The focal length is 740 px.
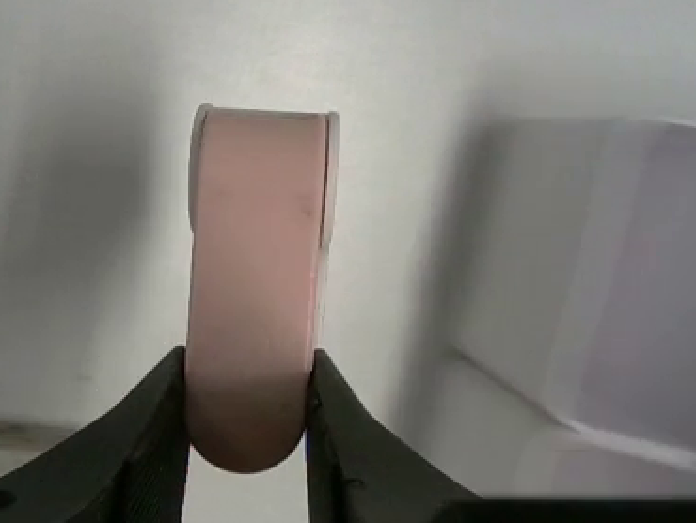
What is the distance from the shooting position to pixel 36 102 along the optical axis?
22.5cm

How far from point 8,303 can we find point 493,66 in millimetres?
189

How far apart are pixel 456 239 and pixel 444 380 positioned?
0.055 meters

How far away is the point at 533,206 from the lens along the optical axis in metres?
0.254

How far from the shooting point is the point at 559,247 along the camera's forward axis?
0.785 ft

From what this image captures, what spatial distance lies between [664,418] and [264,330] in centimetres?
16.1

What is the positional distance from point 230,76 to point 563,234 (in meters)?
0.119

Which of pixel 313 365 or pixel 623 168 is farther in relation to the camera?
pixel 623 168

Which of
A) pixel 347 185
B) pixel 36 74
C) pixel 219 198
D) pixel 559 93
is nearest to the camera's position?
pixel 219 198

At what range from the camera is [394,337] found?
0.284 m

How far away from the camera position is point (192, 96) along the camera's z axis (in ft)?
0.790

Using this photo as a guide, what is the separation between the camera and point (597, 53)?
28.7 centimetres

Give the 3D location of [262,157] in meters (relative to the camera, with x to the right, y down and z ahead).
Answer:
(-0.015, -0.018, 0.126)

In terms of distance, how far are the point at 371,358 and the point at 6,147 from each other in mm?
149

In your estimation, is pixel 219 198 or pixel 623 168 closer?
pixel 219 198

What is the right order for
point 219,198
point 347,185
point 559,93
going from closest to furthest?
point 219,198 → point 347,185 → point 559,93

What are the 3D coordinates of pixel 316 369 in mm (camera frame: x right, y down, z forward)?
(-6, 19, 129)

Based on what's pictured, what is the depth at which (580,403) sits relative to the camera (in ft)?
0.754

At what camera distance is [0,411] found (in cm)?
24.0

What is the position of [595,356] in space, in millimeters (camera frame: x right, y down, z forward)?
(76, 29, 234)

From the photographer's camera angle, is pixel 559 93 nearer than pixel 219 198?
No

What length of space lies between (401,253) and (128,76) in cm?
11.5

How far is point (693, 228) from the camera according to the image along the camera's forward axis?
23.5 cm
